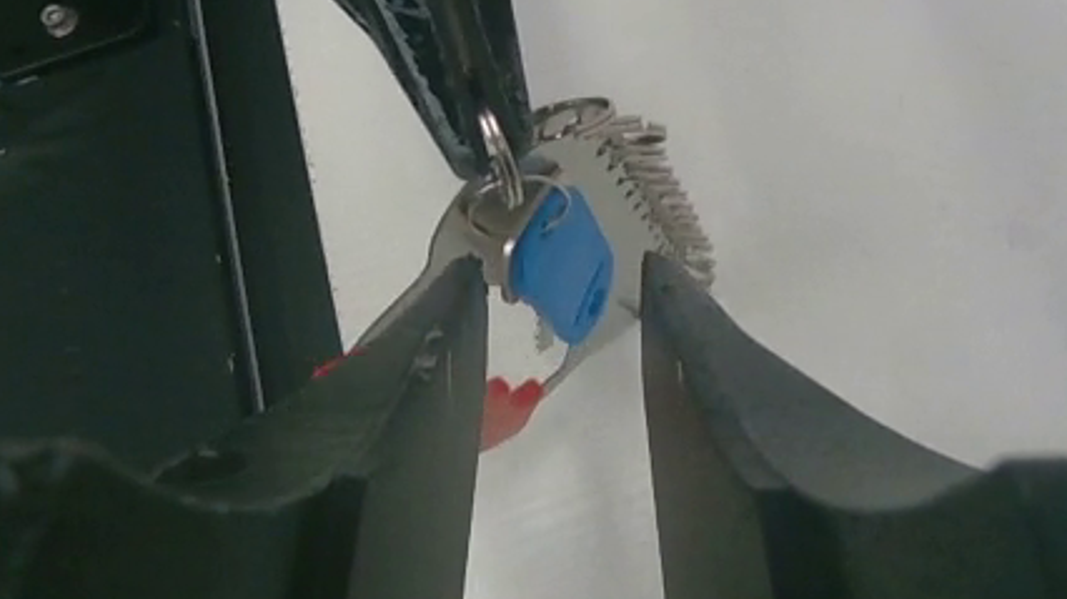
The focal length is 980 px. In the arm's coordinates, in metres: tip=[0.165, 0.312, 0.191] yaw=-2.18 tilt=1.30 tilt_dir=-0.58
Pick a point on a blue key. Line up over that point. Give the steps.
Blue key: at (559, 269)
Where the gripper would land: (583, 330)
Error right in the picture ~ -0.003 m
Error up in the picture ~ 0.008 m
Picture right, in the arm's axes = (cos(yaw), sin(yaw)) = (cos(-2.18), sin(-2.18)) = (-0.572, -0.820)
Picture up, in the arm's axes = (-sin(yaw), cos(yaw)) = (0.820, -0.572)
Move = error right * picture right + error up * picture up = -0.003 * (-0.572, -0.820) + 0.008 * (0.820, -0.572) = (0.008, -0.002) m
New position = tip + move = (0.165, 0.312) + (0.008, -0.002) = (0.173, 0.310) m
Length of the move = sqrt(0.008**2 + (-0.002)**2) = 0.008 m
Lined up before moving (within 0.02 m)? 0.008 < 0.02, so yes
